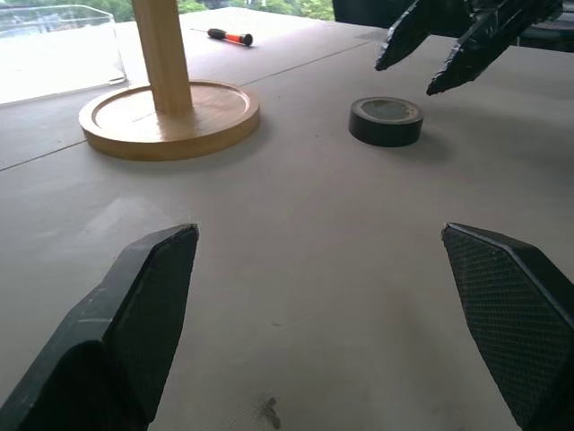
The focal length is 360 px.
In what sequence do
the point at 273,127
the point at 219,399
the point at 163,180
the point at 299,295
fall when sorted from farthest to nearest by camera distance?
the point at 273,127, the point at 163,180, the point at 299,295, the point at 219,399

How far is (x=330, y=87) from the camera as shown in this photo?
350 millimetres

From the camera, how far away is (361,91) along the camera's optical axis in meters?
0.340

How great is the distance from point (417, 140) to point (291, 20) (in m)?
0.529

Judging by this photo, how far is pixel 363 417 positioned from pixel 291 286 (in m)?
0.055

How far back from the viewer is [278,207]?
183 mm

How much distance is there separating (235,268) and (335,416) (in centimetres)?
6.9

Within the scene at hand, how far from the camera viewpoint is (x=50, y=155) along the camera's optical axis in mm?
232

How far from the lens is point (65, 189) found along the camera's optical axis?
198 mm

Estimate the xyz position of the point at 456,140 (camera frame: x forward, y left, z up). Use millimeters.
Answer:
(249, -119, 54)

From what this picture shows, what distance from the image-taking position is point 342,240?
164 mm

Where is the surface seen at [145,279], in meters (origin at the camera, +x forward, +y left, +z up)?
(0.067, 0.027, -0.012)

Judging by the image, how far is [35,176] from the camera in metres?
0.210

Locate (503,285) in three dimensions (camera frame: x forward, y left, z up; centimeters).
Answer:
(7.4, -4.5, -1.5)

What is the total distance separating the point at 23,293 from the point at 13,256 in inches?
1.09

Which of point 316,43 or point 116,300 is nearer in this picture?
point 116,300

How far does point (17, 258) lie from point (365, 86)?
12.38 inches

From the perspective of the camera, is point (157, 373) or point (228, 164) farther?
point (228, 164)

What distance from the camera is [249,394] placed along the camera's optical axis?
104 mm

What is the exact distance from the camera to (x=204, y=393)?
10.2 centimetres

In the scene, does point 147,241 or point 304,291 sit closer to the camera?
point 147,241

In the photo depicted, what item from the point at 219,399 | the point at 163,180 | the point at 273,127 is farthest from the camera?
the point at 273,127

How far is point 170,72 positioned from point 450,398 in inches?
10.20
